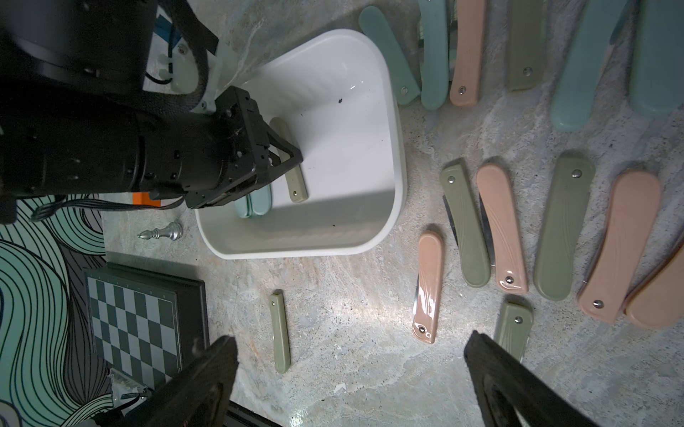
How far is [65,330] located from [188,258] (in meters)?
0.45

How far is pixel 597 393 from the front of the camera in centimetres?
18.3

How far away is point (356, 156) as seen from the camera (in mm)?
248

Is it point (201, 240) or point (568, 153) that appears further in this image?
point (201, 240)

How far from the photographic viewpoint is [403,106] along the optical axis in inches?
8.72

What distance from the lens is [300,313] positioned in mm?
301

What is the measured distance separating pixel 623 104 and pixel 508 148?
0.07 metres

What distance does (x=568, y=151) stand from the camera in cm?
17.6

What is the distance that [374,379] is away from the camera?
0.867 ft

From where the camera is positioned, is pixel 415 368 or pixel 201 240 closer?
pixel 415 368

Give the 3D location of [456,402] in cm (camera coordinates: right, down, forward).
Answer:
(10.4, 17.0, 22.8)

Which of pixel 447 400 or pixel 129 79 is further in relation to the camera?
pixel 447 400

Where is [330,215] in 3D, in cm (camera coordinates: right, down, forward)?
(-1.7, 0.5, 26.6)

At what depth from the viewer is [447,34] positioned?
7.90 inches

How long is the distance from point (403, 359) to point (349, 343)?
2.40 inches

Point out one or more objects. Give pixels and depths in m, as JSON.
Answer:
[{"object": "olive fruit knife", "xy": [296, 187], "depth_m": 0.276}]

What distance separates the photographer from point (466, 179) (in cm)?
20.1

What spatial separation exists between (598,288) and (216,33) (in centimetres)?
46.6
